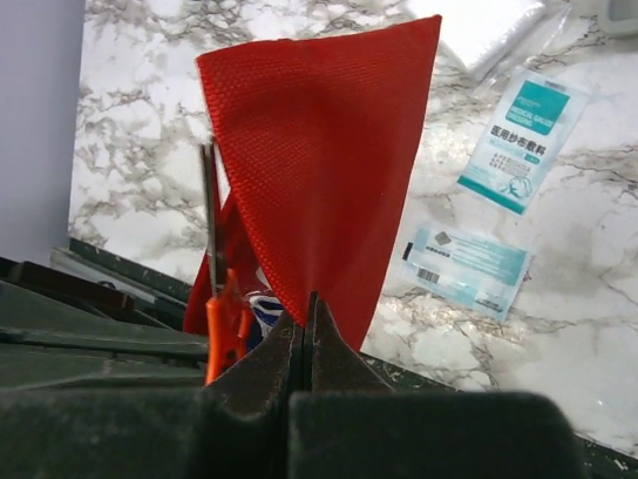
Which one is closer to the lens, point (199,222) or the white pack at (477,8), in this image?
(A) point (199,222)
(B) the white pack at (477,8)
B
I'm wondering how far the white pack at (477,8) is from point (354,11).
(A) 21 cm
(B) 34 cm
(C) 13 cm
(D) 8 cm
C
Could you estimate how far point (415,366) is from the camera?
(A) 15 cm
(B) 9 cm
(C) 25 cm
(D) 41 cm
D
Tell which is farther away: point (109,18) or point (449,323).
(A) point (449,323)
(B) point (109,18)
B
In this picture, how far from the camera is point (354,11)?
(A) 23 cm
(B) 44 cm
B
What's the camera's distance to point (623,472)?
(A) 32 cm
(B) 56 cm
A
